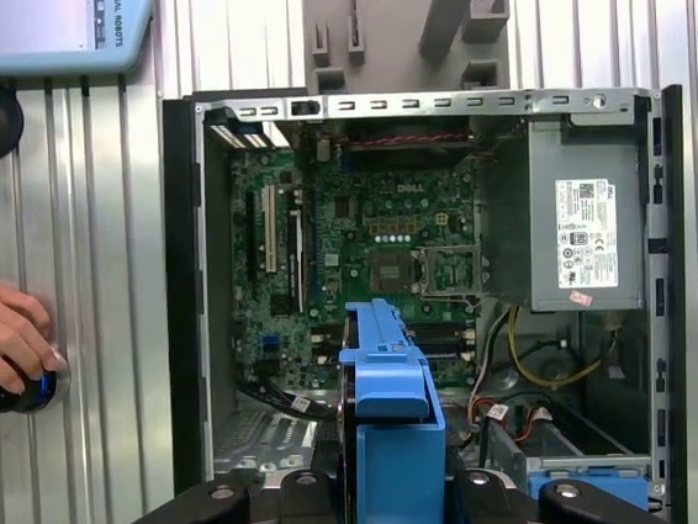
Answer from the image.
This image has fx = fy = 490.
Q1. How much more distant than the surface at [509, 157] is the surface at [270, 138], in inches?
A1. That's about 2.4 inches.

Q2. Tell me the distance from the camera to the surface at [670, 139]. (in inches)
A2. The depth is 13.0 inches.

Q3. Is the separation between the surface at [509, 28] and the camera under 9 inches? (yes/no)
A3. no

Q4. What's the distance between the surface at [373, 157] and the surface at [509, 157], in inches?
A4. Estimated: 4.4 inches.

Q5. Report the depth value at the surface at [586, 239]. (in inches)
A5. The surface at [586, 239] sits about 13.6 inches away.

